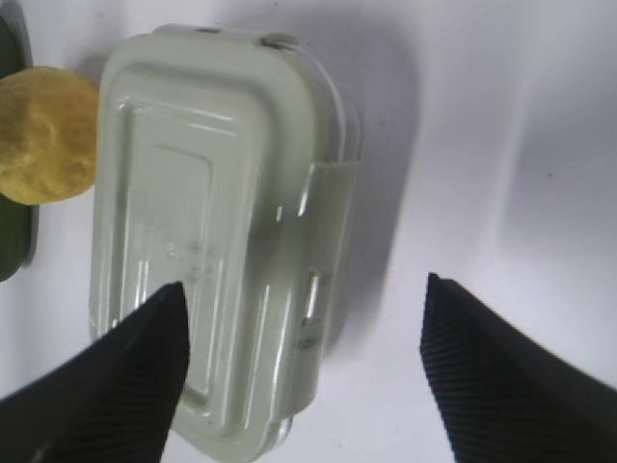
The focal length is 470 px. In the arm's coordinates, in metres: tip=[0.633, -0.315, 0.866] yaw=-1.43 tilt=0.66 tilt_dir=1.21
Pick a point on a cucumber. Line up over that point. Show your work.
Cucumber: at (15, 216)
Going straight down, the gripper lands at: (411, 258)
Gap right in the picture ≈ -0.272 m
Gap up in the picture ≈ -0.003 m
Picture right, in the arm's axes = (cos(yaw), sin(yaw)) = (cos(-1.43), sin(-1.43)) = (0.140, -0.990)
Picture up, in the arm's axes = (-sin(yaw), cos(yaw)) = (0.990, 0.140)
Move = gap right × picture right + gap up × picture up = -0.272 × (0.140, -0.990) + (-0.003) × (0.990, 0.140) = (-0.041, 0.269) m
Target = tip + move = (0.633, -0.315) + (-0.041, 0.269) = (0.592, -0.046) m
Length of the move = √((-0.041)² + 0.269²) = 0.272 m
Already lined up (within 0.02 m)? 0.272 ≥ 0.02, so no
